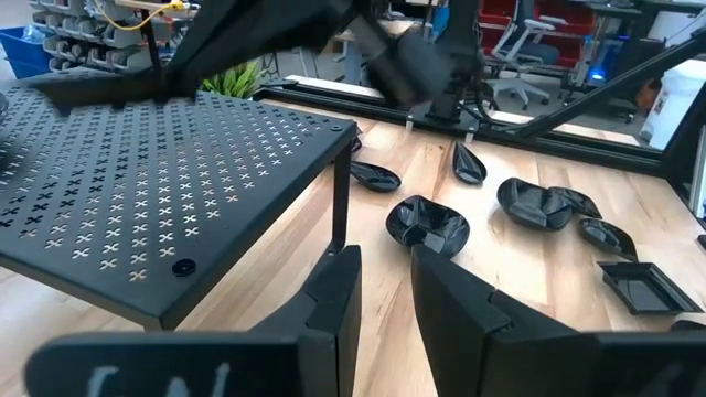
- how much distance between gripper fingers and the square mini plate @ (651, 293)
(in mm) Reply in plain English.
- Distance from the fingertips to the square mini plate @ (651, 293): 358 millimetres.
